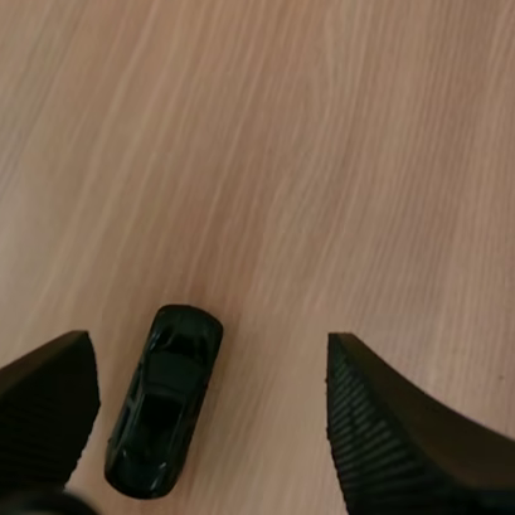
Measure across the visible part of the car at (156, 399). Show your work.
Real size ≈ 2.7 cm
Opposite edges: (128, 390), (198, 413)
Size in the image = √((198 - 128)² + (413 - 390)²) = 74 px
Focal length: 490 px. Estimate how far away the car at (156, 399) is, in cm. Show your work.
Distance = focal length · real size / size in the image = 490 · 2.7 / 74 = 17.9 cm
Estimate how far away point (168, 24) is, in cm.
22.0
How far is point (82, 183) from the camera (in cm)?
20.3
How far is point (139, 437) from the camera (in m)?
0.17
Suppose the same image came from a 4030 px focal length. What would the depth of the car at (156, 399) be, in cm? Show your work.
Distance = focal length · real size / size in the image = 4030 · 2.7 / 74 = 147.0 cm
